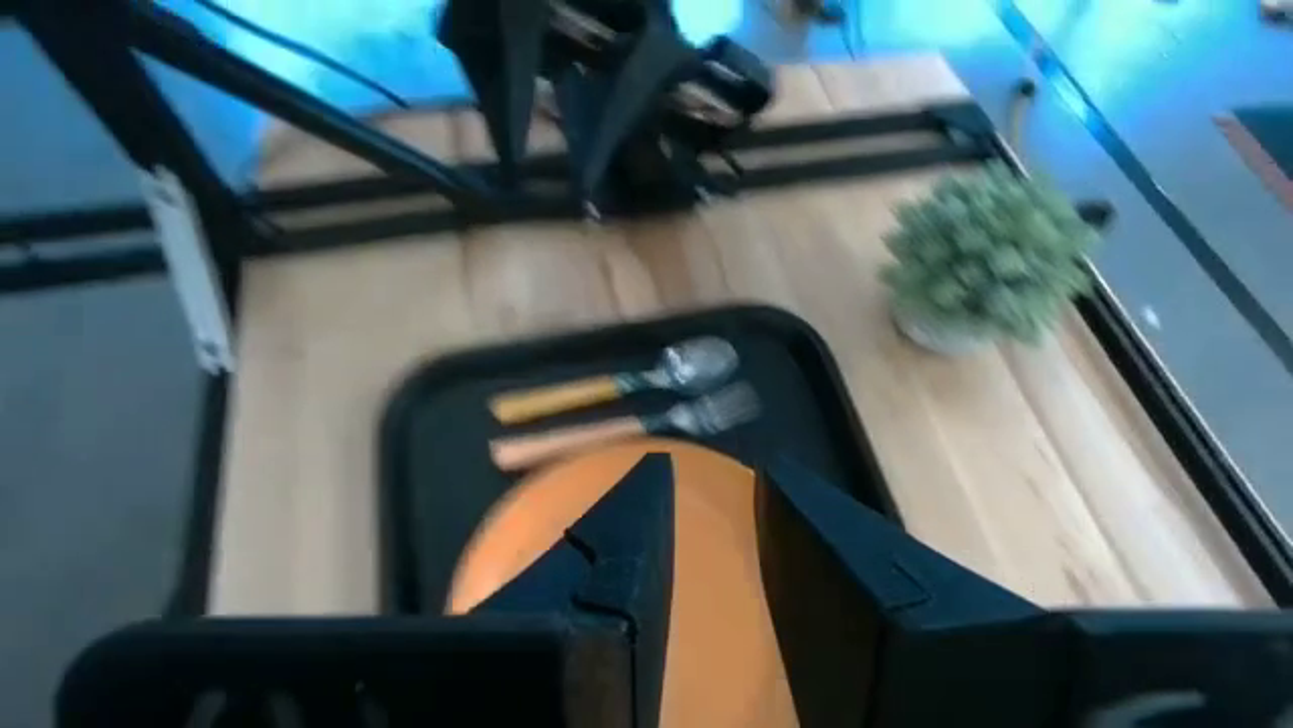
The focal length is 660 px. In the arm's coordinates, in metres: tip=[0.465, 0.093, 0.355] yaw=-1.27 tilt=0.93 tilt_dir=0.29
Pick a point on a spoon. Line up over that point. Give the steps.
Spoon: at (698, 362)
Where the gripper would land: (663, 701)
Error right in the image ≈ 0.027 m
Error up in the image ≈ 0.247 m
Image right, in the arm's axes = (cos(yaw), sin(yaw)) = (cos(-1.27), sin(-1.27)) = (0.296, -0.955)
Image up, in the arm's axes = (-sin(yaw), cos(yaw)) = (0.955, 0.296)
Move = error right · image right + error up · image up = 0.027 · (0.296, -0.955) + 0.247 · (0.955, 0.296) = (0.244, 0.047) m
Target = tip + move = (0.465, 0.093) + (0.244, 0.047) = (0.709, 0.140) m
Distance to move = √(0.244² + 0.047²) = 0.248 m
Lined up to begin with (within 0.02 m)? 0.248 ≥ 0.02, so no
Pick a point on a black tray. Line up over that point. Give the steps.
Black tray: at (441, 484)
Where the gripper would land: (663, 701)
Error right in the image ≈ -0.164 m
Error up in the image ≈ 0.141 m
Image right, in the arm's axes = (cos(yaw), sin(yaw)) = (cos(-1.27), sin(-1.27)) = (0.296, -0.955)
Image up, in the arm's axes = (-sin(yaw), cos(yaw)) = (0.955, 0.296)
Move = error right · image right + error up · image up = -0.164 · (0.296, -0.955) + 0.141 · (0.955, 0.296) = (0.086, 0.198) m
Target = tip + move = (0.465, 0.093) + (0.086, 0.198) = (0.551, 0.291) m
Distance to move = √(0.086² + 0.198²) = 0.216 m
Lined up to begin with (within 0.02 m)? 0.216 ≥ 0.02, so no
